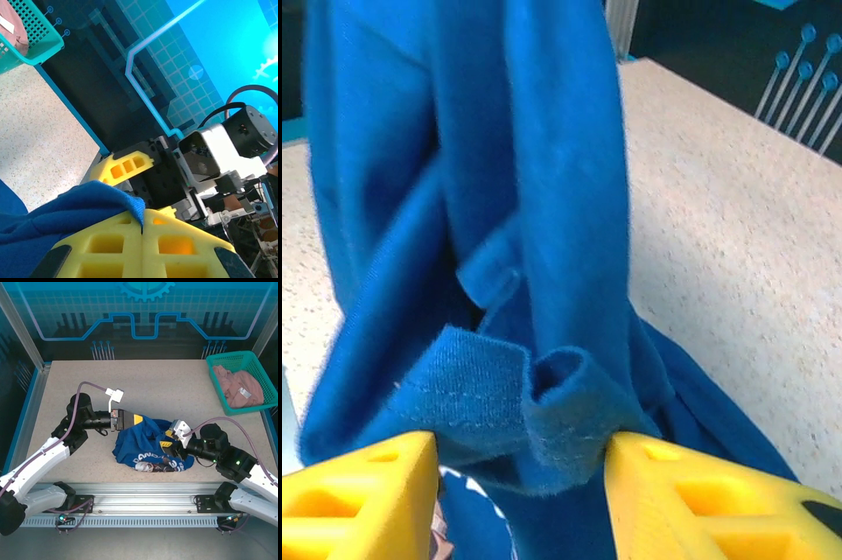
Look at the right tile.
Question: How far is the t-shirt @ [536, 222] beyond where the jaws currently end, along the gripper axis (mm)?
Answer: 19

